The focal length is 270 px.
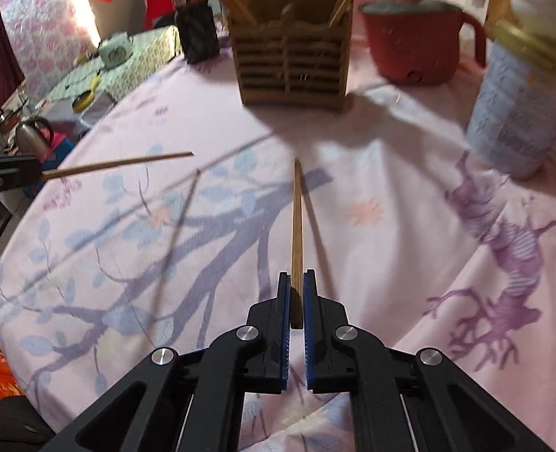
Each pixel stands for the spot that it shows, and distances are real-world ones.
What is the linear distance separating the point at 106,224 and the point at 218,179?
0.141m

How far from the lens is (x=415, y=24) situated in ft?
0.820

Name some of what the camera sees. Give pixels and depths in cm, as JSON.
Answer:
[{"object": "red pot", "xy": [416, 39], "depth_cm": 26.9}, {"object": "slatted wooden utensil holder", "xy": [292, 61], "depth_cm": 28.1}]

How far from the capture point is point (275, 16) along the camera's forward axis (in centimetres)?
27.6

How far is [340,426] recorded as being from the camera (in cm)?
14.1

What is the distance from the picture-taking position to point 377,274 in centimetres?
20.2

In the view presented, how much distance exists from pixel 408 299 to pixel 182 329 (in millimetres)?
177

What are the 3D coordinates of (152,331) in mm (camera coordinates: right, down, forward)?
(-104, 87, 194)

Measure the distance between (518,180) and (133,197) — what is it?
0.463 m

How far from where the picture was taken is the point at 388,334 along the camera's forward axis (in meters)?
0.175

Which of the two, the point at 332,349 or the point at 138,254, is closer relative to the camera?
the point at 332,349

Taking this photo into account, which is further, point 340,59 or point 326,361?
point 340,59

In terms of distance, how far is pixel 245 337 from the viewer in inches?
2.80

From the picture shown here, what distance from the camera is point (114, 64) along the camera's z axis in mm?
1245

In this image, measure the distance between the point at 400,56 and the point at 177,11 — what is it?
0.429 metres

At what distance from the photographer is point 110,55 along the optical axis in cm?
118.1

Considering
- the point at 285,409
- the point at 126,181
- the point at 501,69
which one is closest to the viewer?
the point at 285,409

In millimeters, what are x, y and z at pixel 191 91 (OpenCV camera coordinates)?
(-151, -226, 404)
